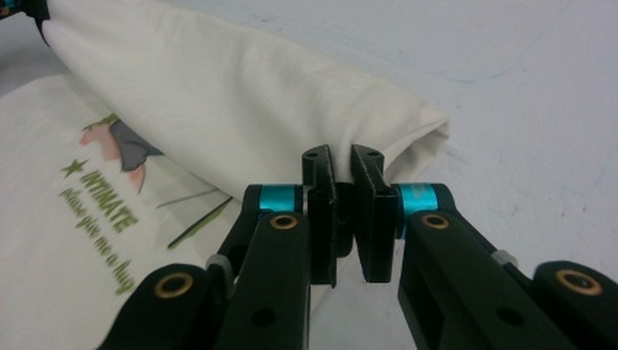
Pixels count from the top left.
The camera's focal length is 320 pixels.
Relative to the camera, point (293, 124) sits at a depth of 16 centimetres.
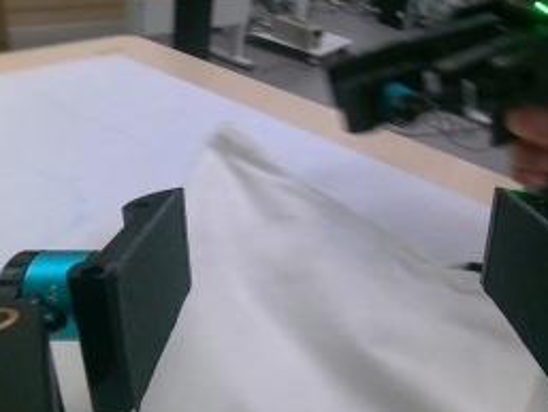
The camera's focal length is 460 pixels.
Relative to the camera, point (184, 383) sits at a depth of 18 centimetres.
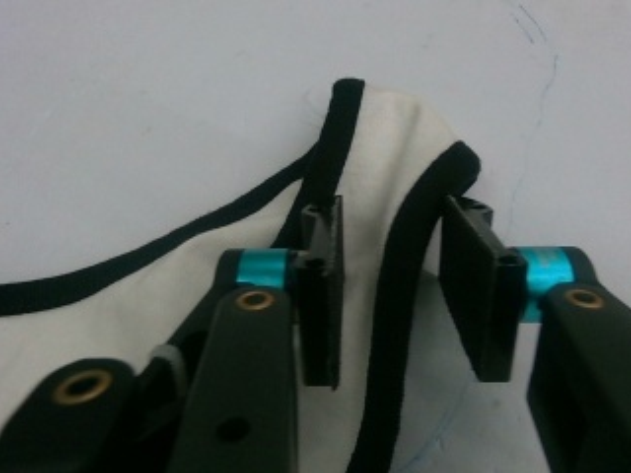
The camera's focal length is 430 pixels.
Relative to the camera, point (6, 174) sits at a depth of 14 centimetres.
